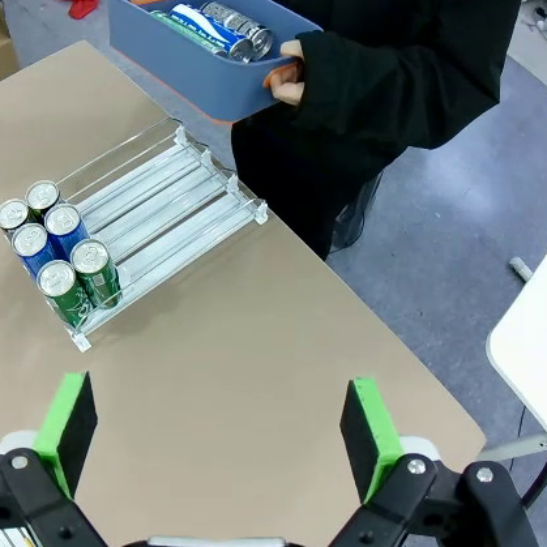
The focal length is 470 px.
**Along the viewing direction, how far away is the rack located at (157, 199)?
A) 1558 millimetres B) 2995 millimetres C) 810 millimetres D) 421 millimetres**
C) 810 millimetres

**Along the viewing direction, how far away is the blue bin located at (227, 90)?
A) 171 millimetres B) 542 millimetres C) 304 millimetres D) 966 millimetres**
B) 542 millimetres

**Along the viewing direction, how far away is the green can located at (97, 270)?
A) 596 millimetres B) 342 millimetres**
A) 596 millimetres

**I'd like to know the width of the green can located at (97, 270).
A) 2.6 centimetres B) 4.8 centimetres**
B) 4.8 centimetres

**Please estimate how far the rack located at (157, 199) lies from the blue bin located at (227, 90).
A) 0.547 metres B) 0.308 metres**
B) 0.308 metres

